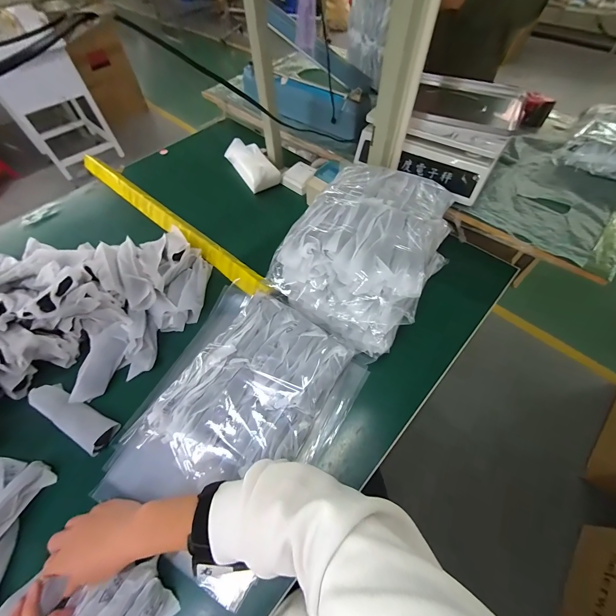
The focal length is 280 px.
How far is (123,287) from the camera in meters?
0.518

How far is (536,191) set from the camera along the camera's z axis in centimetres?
63.6

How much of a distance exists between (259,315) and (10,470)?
41.8 cm

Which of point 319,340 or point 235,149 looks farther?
point 235,149

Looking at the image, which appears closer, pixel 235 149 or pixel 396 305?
pixel 396 305

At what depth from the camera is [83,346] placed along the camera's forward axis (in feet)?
1.735

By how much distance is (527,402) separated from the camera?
3.578 ft

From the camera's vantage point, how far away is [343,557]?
0.219m

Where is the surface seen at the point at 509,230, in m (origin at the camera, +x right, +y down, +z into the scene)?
(0.408, -0.156, 0.570)

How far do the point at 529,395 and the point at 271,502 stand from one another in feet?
4.046

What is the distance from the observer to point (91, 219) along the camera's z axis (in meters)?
0.810

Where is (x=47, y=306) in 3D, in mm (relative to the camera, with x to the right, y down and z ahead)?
(-449, -2, 486)

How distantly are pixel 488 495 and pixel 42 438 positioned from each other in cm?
134.4

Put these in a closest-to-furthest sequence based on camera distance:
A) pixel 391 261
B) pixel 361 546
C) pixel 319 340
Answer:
pixel 361 546
pixel 391 261
pixel 319 340

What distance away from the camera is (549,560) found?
830mm

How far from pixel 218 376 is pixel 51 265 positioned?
0.374m

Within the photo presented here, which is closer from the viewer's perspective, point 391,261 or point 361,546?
point 361,546

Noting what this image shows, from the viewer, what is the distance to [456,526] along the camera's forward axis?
1089 millimetres

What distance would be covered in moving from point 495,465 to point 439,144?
1.157 m

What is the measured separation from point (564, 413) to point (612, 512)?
1.014ft

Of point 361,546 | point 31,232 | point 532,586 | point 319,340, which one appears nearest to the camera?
point 361,546

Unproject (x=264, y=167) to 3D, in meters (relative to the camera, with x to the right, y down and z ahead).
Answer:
(-0.112, -0.361, 0.724)

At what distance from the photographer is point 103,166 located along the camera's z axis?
0.790 metres
